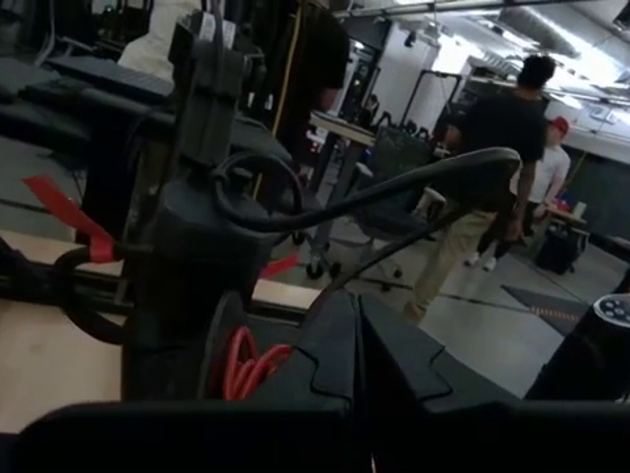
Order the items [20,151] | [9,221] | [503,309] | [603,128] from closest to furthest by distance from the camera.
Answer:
1. [9,221]
2. [20,151]
3. [503,309]
4. [603,128]

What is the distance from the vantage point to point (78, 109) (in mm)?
898

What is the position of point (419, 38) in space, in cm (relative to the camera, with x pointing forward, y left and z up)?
(506.1, -124.1, 235.0)

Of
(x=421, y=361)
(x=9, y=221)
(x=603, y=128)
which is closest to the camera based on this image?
(x=421, y=361)

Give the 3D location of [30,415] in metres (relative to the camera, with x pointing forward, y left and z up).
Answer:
(0.409, 0.277, -0.175)

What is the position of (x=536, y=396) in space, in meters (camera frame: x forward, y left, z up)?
(0.917, -0.479, -0.346)

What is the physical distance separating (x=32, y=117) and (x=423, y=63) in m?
4.924

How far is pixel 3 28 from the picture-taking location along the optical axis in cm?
450.0

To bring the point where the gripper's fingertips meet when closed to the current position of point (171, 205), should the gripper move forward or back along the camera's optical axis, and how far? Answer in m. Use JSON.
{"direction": "forward", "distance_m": 0.095}

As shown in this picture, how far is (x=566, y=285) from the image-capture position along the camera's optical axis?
4.681 metres

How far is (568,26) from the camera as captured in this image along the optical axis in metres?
4.284

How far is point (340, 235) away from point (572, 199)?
325.5cm

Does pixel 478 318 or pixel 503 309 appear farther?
pixel 503 309

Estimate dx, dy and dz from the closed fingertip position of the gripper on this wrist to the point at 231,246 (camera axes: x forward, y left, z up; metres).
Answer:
(0.096, 0.050, 0.014)

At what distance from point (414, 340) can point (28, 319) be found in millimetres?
589

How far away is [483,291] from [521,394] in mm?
1546

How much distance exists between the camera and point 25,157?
3.062m

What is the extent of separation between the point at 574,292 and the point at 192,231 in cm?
526.0

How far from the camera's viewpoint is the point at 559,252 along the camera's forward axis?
16.131 ft

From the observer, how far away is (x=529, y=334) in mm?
3276

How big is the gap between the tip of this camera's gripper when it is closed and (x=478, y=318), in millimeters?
3375

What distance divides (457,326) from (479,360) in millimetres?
362

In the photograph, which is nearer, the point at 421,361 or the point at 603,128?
the point at 421,361

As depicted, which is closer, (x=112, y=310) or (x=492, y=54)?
(x=112, y=310)

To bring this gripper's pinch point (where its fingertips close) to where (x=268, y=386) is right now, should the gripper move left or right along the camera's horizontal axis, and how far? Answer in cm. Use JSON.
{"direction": "left", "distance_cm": 1.7}

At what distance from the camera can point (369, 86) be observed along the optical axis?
16.760 feet

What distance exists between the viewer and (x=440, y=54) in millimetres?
5073
